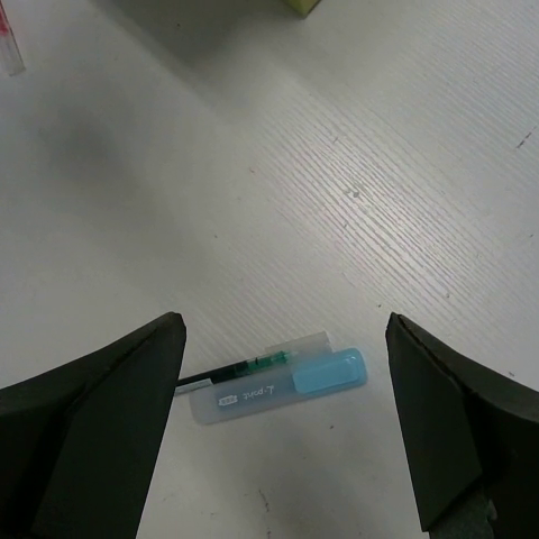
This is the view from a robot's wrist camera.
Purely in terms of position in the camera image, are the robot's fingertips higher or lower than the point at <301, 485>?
In the camera image, the robot's fingertips appear higher than the point at <301, 485>.
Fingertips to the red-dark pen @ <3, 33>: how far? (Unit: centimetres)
The red-dark pen @ <3, 33> is 37.2 cm away.
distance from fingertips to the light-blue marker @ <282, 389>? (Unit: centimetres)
approx 14.4 cm
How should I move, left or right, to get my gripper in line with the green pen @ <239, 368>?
Left, as far as I can tell.
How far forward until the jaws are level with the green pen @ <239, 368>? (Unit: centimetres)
Approximately 5.6 cm.
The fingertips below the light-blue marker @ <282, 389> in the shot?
No.
